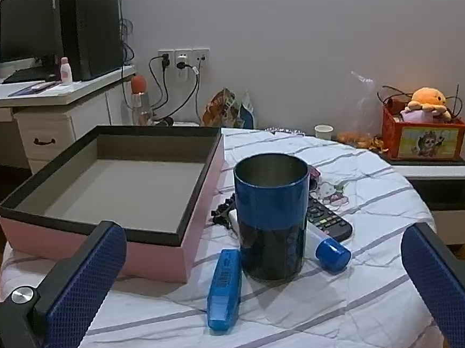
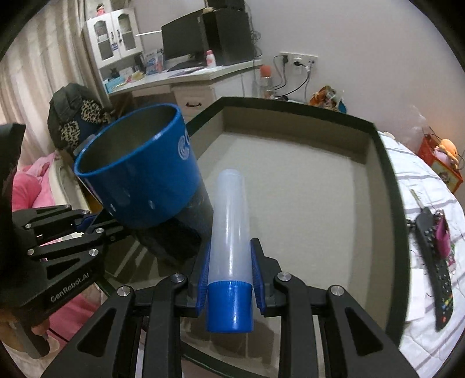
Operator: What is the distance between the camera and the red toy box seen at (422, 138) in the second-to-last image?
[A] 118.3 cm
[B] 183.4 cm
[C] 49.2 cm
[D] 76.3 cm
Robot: A
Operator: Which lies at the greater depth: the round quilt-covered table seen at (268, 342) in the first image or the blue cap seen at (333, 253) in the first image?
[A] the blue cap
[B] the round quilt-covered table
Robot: A
